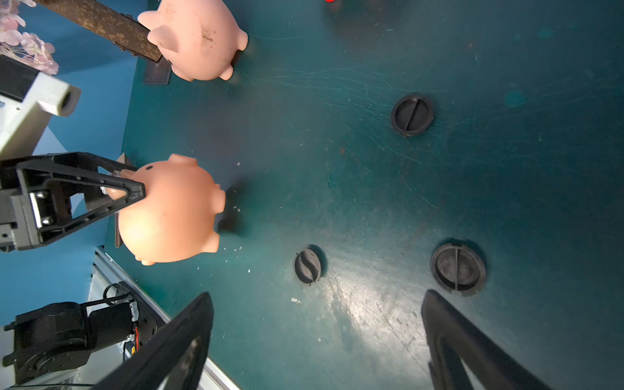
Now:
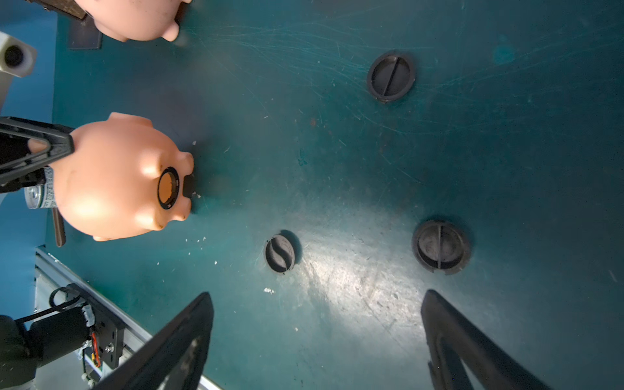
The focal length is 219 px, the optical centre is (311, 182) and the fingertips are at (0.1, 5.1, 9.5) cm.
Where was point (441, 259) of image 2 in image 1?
[459, 281]
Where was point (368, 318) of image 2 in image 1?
[388, 334]
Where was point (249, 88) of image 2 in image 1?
[288, 120]
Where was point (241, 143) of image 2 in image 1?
[278, 166]
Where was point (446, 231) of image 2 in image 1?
[463, 255]
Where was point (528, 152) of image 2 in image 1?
[540, 185]
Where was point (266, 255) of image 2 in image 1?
[295, 267]
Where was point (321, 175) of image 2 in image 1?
[347, 197]
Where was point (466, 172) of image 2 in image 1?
[482, 201]
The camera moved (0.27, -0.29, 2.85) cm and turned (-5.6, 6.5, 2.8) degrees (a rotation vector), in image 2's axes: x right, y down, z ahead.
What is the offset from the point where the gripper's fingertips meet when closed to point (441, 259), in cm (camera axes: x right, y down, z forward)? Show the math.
Match in image 1: (459, 281)
Lens distortion: small
With the camera's turn undone = (459, 281) rotated by (5.6, -6.5, -2.8) degrees = (425, 245)
Shift in x = 425 - 441 = -16 px
Pixels from centre = 425 - 311 = 114 px
Depth = (focal length * move right - pixels from centre * move ahead) / shift = (219 * 0.27 - 114 * 2.85) / (-16) = (59.13 - 324.9) / (-16) = -265.77 / (-16) = 16.6 cm
Right of the camera ~ 9.8 cm
Down from the camera ~ 5.4 cm
Offset = (right, down, depth) - fingertips = (9.8, 5.4, 16.6) - (0.1, 5.1, 9.5) = (9.7, 0.3, 7.1) cm
Is that point where the fingertips would close? no
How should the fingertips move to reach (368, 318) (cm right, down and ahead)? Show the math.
Match in image 1: (388, 334)
Lens distortion: small
With the camera's turn undone = (388, 334) rotated by (5.6, -6.5, -2.8) degrees = (364, 297)
Shift in y = 297 - 318 = -21 px
Pixels from centre = 297 - 182 = 115 px
Depth = (focal length * move down - pixels from centre * move ahead) / shift = (219 * (-0.29) - 115 * 2.85) / (-21) = (-63.51 - 327.75) / (-21) = -391.26 / (-21) = 18.6 cm
Right of the camera ~ 4.9 cm
Down from the camera ~ 10.7 cm
Offset = (right, down, depth) - fingertips = (4.9, 10.7, 18.6) - (0.1, 5.1, 9.5) = (4.8, 5.6, 9.1) cm
Is that point where the fingertips would close? no
